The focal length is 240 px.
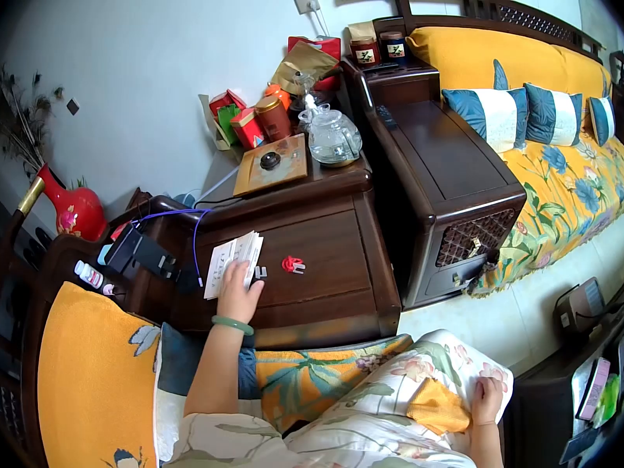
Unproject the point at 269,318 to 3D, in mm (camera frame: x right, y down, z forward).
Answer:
(-89, 177, 476)

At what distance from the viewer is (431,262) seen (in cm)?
58.5

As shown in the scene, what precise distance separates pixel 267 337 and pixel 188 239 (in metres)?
0.361

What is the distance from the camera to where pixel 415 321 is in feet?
2.913

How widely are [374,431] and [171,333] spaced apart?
457 mm

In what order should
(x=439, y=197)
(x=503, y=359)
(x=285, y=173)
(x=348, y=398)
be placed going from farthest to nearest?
(x=503, y=359) > (x=285, y=173) > (x=439, y=197) > (x=348, y=398)

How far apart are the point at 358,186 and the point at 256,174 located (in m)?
0.329

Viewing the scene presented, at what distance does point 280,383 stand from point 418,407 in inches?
14.76

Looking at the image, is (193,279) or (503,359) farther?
(503,359)

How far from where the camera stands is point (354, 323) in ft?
2.018

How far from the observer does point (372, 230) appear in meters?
0.477

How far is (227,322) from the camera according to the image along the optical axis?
1.191 ft

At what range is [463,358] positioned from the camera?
418 mm

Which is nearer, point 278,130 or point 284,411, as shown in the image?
point 284,411

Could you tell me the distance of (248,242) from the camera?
518 millimetres

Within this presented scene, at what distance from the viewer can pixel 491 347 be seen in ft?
2.504

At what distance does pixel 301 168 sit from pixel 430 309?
0.763 m

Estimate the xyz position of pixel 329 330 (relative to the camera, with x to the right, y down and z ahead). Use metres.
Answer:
(0.049, 0.268, 0.627)

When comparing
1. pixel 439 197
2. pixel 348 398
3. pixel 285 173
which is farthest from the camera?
pixel 285 173

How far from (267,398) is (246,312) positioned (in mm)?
368

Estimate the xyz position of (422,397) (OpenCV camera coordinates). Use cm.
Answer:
(22.5, 33.7, 36.7)

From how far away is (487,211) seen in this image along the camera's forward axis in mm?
431

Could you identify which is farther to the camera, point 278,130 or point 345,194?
point 278,130
